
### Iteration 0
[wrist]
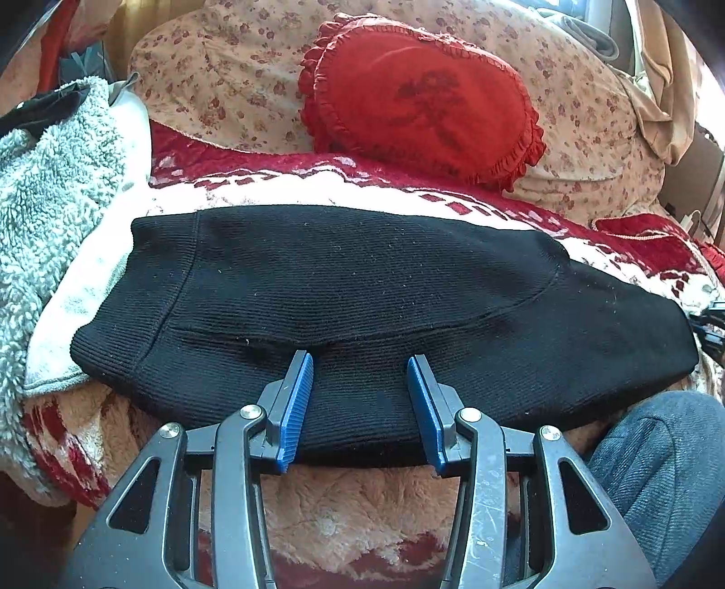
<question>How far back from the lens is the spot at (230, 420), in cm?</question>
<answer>7 centimetres</answer>
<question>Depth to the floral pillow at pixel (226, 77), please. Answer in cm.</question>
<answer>38 centimetres</answer>

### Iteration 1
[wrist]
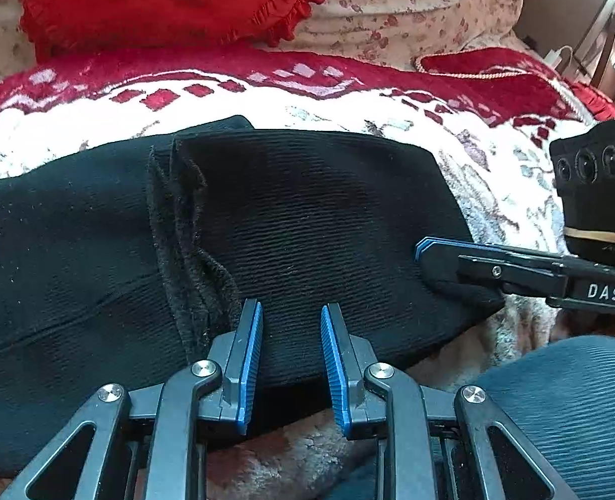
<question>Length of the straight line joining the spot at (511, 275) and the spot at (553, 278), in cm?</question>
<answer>2 centimetres</answer>
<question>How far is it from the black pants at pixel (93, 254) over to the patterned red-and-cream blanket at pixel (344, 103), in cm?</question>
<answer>22 centimetres</answer>
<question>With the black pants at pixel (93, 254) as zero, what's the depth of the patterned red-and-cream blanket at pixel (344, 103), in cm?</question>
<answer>14 centimetres</answer>
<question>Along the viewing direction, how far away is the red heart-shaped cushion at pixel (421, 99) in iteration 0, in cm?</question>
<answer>32 centimetres</answer>
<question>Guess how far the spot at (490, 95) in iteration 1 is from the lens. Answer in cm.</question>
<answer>42 centimetres</answer>
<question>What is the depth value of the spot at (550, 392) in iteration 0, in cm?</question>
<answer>11 centimetres</answer>
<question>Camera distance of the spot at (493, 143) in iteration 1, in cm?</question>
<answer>31 centimetres</answer>
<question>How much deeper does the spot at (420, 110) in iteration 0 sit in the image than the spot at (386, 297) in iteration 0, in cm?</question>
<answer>20 centimetres</answer>
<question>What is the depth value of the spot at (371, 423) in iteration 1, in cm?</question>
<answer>7 centimetres</answer>
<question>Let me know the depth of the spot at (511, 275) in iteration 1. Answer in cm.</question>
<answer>12 centimetres</answer>
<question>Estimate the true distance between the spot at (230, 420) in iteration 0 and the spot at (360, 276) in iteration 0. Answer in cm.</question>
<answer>9 centimetres</answer>
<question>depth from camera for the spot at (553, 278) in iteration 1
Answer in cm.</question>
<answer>10 centimetres</answer>
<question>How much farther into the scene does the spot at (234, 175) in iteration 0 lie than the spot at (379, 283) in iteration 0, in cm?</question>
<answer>14 centimetres</answer>
